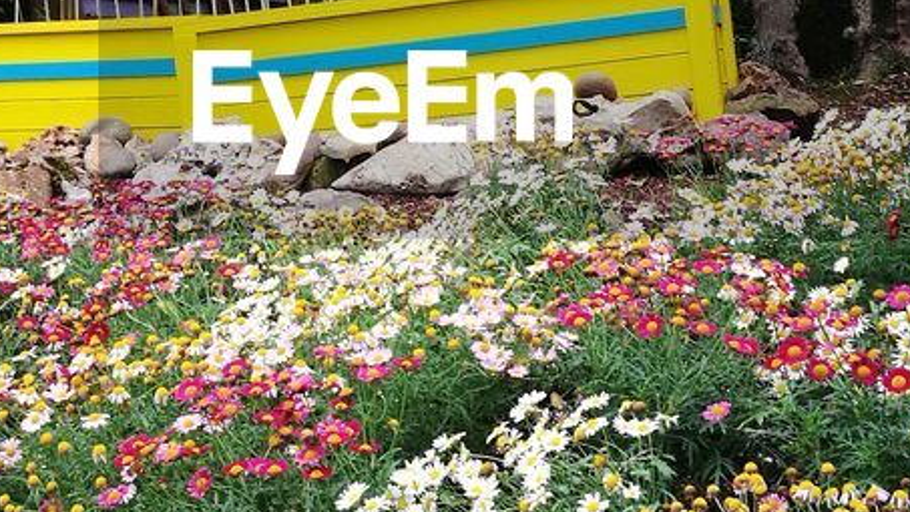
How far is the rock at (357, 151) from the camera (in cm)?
707.8
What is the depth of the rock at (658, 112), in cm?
650.4
